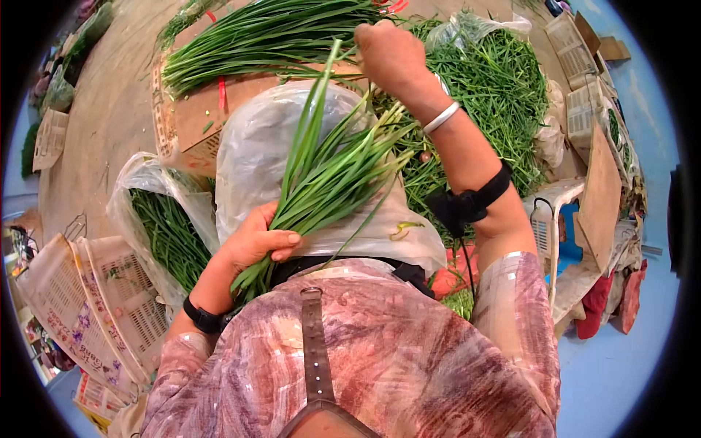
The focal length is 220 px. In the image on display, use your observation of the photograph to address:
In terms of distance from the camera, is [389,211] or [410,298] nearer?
[410,298]

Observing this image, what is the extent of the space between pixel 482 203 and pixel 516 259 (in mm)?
72

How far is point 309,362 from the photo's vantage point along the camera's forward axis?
0.157 m

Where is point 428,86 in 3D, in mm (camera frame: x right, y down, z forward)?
(87, -138, 187)

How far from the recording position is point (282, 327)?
191 millimetres

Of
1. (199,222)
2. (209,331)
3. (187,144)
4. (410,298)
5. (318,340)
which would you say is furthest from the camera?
(199,222)

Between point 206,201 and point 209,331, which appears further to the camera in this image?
point 206,201

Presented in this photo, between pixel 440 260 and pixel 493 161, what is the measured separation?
33.7 cm

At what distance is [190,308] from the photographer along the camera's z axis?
0.826 feet

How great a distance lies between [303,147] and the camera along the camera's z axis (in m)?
0.276

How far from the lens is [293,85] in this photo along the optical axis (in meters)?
0.310

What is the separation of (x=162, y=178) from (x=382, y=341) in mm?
612

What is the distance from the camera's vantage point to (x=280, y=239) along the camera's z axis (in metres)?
0.269

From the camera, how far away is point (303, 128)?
26.9 centimetres

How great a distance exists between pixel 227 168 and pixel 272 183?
0.080 m

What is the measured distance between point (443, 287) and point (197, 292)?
0.842m

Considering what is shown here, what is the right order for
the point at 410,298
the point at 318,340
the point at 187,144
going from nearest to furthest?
the point at 318,340, the point at 410,298, the point at 187,144

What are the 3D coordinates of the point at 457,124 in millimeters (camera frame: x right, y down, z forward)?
(116, -100, 193)

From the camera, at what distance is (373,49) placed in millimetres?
179

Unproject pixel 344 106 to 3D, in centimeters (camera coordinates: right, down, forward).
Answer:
(0.0, -17.4, 30.8)

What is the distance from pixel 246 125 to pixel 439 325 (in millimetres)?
350

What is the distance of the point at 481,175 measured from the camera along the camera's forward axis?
0.197m
